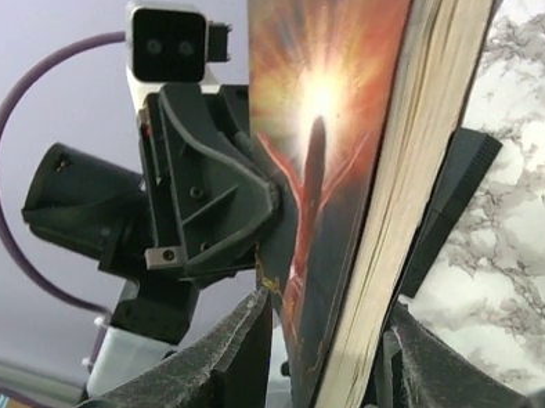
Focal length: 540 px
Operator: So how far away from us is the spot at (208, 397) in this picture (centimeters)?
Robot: 8.2cm
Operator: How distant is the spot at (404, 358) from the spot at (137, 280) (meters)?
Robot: 0.317m
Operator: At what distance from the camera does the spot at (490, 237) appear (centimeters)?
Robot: 52.2cm
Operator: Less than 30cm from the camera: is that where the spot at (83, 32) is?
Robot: No
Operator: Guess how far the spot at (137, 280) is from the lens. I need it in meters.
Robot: 0.386m
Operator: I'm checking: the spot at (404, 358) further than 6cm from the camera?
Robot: Yes
